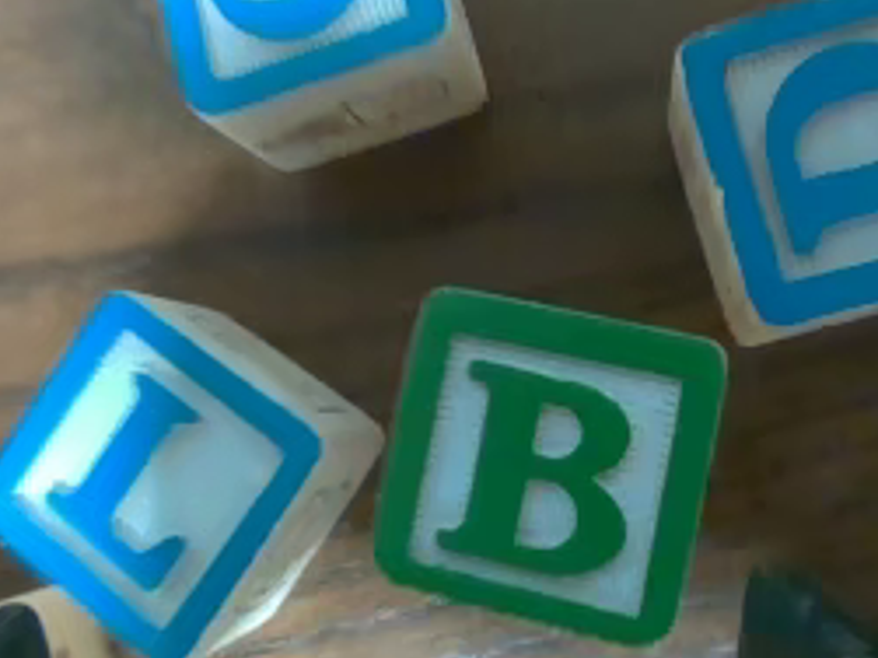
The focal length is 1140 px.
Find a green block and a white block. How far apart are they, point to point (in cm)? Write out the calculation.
Green block: at (557, 404), depth ≈ 11.0 cm
White block: at (183, 460), depth ≈ 11.9 cm
Gap across the image ≈ 3.8 cm
Depth gap = 11.9 − 11.0 = 0.9 cm
Total distance = √(gap across the image² + depth gap²) = √(3.8² + 0.9²) = 3.9 cm
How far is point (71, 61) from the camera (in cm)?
16.2
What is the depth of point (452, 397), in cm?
11.3
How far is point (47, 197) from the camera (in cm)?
16.0
